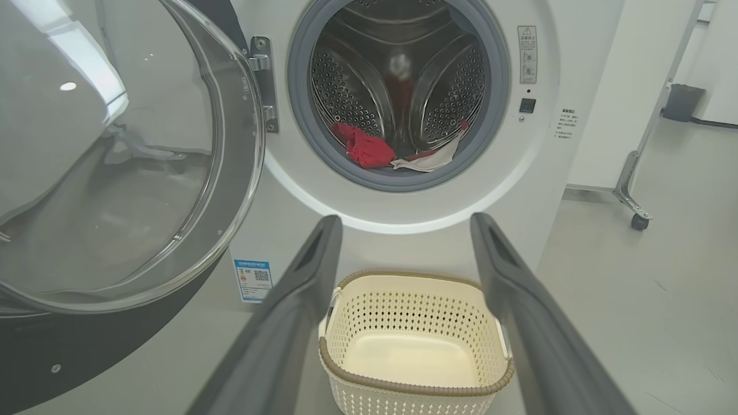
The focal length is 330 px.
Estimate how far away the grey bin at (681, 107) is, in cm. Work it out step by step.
Actual size ≈ 27.8 cm
Endpoints: (677, 121), (689, 86)
Apparent size = √((689 - 677)² + (121 - 86)²) = 37 px
Distance from the camera = focal length × actual size / apparent size = 330 × 27.8 / 37 = 247.9 cm
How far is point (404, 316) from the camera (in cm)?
61.4
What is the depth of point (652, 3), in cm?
91.5
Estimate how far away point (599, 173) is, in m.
1.16
